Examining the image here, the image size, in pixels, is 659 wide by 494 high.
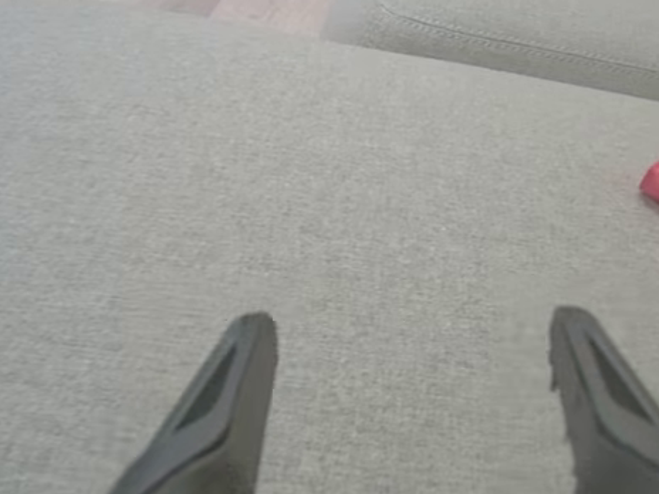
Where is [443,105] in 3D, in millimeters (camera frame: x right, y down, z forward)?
(60, -73, 359)

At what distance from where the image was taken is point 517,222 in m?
0.276

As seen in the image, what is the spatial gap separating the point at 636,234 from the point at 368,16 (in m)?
0.393

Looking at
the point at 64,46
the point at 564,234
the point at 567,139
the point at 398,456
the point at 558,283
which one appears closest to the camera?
the point at 398,456

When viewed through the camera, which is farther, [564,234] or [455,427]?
[564,234]

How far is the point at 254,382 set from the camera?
0.310 ft

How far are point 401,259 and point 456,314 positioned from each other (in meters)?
0.031

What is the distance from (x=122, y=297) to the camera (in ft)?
0.742

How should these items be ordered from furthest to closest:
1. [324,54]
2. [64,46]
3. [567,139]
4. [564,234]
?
1. [324,54]
2. [64,46]
3. [567,139]
4. [564,234]

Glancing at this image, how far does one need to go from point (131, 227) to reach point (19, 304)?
0.047m

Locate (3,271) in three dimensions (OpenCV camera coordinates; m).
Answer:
(-0.103, 0.008, 0.233)

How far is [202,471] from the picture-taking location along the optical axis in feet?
0.261

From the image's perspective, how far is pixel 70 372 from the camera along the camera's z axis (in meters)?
0.204

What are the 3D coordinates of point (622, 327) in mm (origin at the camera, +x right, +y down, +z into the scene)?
(103, 28, 232)

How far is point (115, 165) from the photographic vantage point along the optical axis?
0.283m

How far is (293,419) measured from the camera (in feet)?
0.643

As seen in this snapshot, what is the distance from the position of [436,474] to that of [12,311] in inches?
5.34

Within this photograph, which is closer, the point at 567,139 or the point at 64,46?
the point at 567,139

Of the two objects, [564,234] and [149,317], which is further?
[564,234]

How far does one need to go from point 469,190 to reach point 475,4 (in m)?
0.358

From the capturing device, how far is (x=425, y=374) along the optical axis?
211 millimetres

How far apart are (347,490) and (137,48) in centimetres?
27.8

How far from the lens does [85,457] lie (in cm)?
18.4
